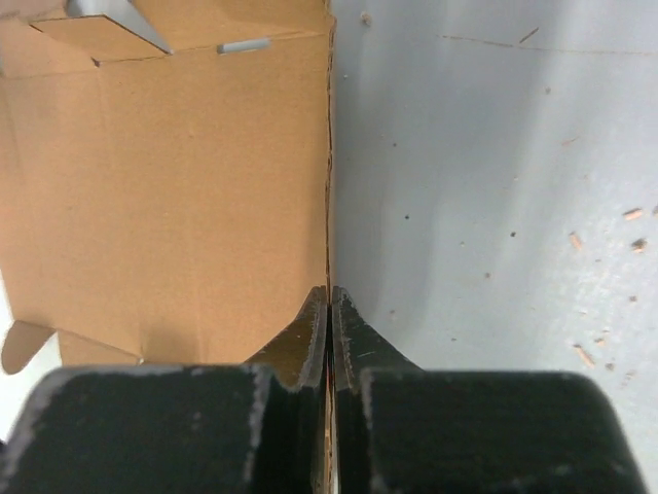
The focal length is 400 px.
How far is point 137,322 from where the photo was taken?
24.3 centimetres

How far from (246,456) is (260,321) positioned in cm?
18.5

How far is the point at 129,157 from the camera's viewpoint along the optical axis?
0.216m

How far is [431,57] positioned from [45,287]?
0.898ft

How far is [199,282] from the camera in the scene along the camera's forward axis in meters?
0.219

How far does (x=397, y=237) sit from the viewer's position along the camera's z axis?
0.179 m

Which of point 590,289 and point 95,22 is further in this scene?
point 95,22

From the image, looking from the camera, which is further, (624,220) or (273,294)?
(273,294)

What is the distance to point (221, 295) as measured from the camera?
21.6 cm

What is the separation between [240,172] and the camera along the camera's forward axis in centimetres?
19.4

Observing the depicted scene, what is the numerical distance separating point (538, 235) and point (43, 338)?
1.033ft

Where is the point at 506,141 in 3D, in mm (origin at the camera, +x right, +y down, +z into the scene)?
(68, -39, 153)

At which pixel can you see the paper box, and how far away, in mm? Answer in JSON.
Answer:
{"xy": [175, 185], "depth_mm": 210}

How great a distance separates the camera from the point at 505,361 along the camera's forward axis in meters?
0.171

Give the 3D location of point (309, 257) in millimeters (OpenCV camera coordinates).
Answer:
(-8, 7, 192)

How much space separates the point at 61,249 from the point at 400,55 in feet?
0.764

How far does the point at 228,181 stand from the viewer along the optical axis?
0.197 m

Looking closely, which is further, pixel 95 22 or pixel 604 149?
pixel 95 22
